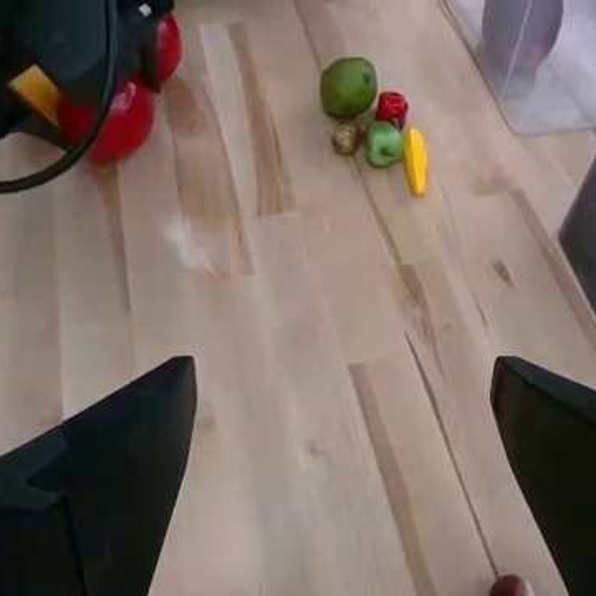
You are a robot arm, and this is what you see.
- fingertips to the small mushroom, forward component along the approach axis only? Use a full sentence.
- Looking down the gripper's axis, the fingertips are behind the small mushroom by 35 centimetres.
